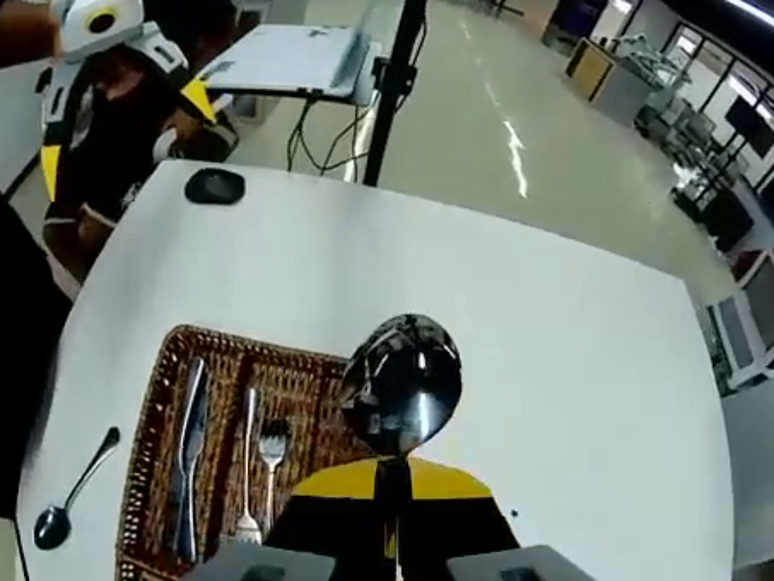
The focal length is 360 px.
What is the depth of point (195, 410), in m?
0.33
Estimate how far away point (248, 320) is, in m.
0.41
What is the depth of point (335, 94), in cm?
46.4
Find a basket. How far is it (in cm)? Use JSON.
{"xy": [140, 482], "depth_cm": 26.2}
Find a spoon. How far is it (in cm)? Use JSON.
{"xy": [402, 383], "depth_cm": 12.5}
